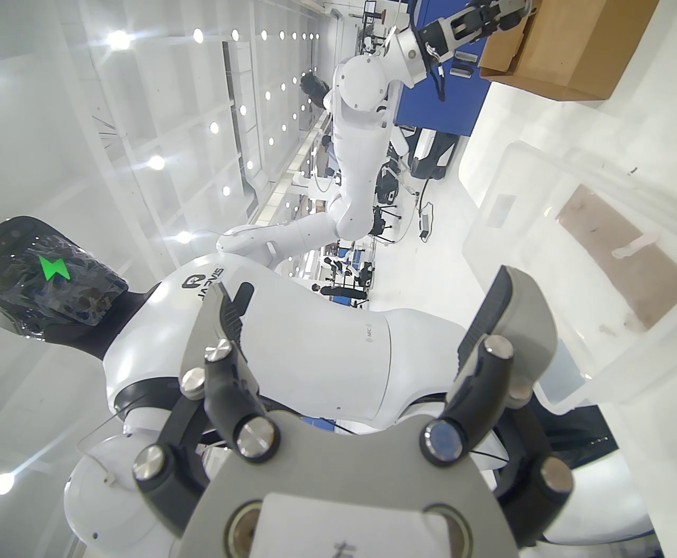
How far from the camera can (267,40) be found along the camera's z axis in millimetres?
4878

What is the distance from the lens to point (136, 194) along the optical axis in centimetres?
315.4

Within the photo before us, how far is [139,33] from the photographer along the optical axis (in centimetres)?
267.8

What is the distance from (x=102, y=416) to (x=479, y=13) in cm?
449.2

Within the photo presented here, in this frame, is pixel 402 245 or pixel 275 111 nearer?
pixel 402 245

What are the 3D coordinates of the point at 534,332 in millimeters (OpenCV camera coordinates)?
(58, 20, 78)

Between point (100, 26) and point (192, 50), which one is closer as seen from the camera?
point (100, 26)

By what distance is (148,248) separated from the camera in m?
3.383

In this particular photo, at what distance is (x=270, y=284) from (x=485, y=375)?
0.433 meters

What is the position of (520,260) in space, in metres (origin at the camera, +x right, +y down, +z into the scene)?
(0.295, -0.012, 0.436)

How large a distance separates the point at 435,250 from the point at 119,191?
3.733m

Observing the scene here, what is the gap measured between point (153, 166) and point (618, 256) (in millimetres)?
4507

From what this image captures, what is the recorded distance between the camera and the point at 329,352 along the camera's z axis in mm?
433

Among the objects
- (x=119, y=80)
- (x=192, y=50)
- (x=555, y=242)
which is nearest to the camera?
(x=555, y=242)

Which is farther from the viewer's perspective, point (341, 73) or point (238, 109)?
point (238, 109)

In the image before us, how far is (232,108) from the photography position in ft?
15.098

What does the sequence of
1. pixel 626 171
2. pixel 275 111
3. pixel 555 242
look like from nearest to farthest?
pixel 626 171 < pixel 555 242 < pixel 275 111

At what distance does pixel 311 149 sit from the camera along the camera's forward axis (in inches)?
236.93

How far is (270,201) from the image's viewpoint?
571.0 cm

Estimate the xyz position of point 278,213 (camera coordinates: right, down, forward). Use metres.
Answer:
(-1.557, -1.220, 5.599)

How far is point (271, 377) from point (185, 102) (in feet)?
15.670

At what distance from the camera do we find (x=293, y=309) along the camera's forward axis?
1.472 ft

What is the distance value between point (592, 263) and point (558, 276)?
0.050 metres
